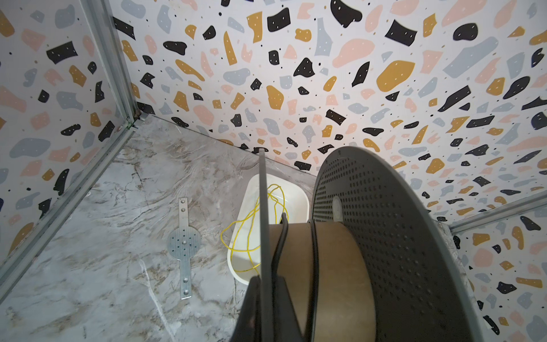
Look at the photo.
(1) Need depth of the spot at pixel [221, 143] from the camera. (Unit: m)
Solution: 0.576
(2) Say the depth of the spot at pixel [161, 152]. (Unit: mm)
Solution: 499
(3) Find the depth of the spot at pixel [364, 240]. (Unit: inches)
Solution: 4.6
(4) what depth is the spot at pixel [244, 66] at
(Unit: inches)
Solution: 16.5
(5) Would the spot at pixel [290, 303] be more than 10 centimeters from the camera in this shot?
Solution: No
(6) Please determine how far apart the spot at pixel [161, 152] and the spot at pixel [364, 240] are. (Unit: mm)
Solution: 520
